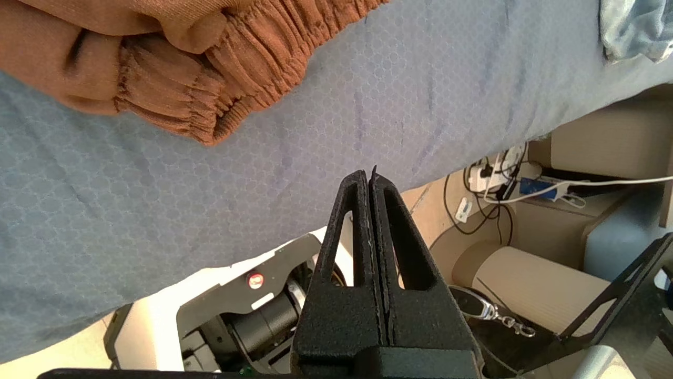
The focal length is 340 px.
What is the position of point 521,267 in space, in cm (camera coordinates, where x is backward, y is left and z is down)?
(-111.4, -60.6, 24.0)

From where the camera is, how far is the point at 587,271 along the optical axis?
1.160 m

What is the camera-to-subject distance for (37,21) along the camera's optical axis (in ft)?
0.346

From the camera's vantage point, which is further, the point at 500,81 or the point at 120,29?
the point at 500,81

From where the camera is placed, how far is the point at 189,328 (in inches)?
21.67

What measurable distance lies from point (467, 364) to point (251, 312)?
25.38 inches

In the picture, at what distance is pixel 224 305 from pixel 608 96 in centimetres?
67.4

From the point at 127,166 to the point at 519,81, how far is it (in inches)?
13.12

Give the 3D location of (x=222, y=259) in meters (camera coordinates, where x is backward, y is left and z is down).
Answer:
(-0.231, 0.076, 0.044)

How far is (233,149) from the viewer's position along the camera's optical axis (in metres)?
0.183

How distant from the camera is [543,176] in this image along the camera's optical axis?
4.350 ft

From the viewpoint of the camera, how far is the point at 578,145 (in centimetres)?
117.2

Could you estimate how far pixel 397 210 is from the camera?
0.107m

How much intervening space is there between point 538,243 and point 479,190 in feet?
1.087

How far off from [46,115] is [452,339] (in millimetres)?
168

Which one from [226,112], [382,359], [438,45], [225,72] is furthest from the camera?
[438,45]

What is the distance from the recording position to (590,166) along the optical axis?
116.3 cm

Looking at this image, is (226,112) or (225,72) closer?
(225,72)

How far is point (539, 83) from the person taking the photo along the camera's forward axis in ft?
1.152

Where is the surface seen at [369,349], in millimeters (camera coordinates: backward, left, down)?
(-66, -6, 30)

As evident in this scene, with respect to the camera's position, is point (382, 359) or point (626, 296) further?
point (626, 296)

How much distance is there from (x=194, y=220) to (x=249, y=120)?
63 millimetres

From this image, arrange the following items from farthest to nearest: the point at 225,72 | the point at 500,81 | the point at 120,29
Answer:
the point at 500,81 → the point at 225,72 → the point at 120,29
